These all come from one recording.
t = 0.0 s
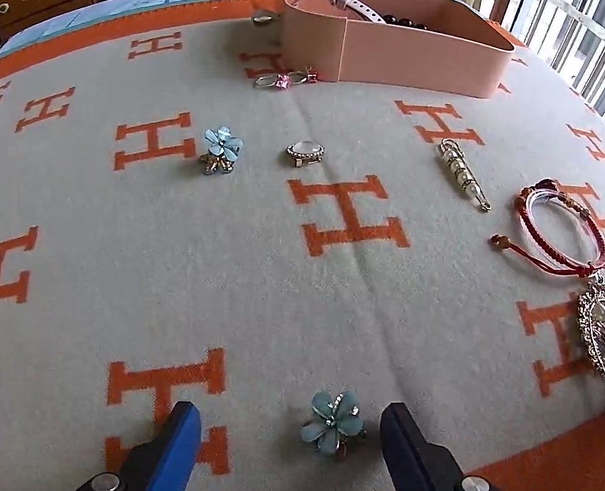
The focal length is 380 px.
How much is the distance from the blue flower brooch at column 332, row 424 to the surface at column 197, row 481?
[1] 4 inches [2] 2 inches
2
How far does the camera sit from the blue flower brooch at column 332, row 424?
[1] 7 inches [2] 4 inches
2
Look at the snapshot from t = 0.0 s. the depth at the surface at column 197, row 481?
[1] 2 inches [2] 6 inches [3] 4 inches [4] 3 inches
3
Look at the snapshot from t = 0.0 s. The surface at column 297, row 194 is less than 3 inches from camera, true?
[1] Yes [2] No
2
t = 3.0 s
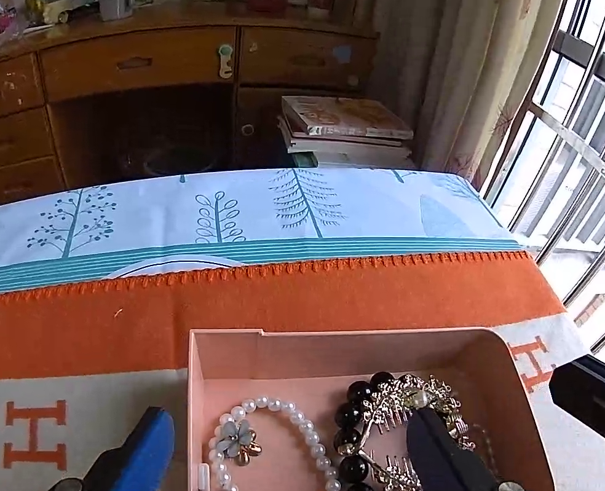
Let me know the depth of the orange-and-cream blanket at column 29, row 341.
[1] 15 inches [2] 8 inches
2
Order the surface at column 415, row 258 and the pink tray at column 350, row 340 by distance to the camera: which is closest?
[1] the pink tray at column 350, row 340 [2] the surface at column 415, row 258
1
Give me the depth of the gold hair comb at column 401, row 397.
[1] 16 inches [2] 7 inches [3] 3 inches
2
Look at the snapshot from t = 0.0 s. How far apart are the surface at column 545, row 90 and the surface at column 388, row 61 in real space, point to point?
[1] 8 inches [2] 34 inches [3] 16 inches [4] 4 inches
1
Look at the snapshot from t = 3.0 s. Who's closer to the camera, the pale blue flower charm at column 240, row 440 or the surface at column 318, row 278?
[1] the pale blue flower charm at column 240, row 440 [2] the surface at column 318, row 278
1
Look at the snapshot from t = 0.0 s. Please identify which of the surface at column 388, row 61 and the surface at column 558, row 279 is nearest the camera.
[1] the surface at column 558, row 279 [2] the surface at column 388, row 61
1
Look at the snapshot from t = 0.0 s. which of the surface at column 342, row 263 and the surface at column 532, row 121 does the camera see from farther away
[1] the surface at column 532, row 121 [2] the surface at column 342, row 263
1
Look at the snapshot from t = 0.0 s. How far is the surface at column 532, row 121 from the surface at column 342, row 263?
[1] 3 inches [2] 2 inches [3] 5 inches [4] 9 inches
4
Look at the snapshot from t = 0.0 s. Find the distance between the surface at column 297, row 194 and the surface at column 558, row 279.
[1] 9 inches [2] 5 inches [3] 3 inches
2
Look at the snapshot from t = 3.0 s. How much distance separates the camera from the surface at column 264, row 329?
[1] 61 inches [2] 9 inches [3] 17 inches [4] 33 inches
2
